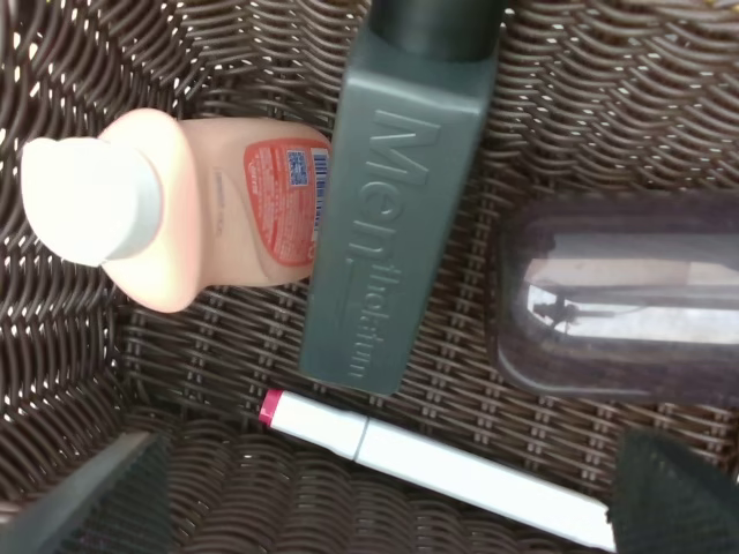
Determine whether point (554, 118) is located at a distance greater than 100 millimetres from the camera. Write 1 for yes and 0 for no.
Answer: 1
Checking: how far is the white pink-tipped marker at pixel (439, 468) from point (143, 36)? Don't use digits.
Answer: one hundred seventy-nine millimetres
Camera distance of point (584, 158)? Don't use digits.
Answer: two hundred fifty-five millimetres
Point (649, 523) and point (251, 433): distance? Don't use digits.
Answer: one hundred eighty millimetres
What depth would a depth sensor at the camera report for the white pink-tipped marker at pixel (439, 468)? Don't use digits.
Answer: two hundred fifty millimetres
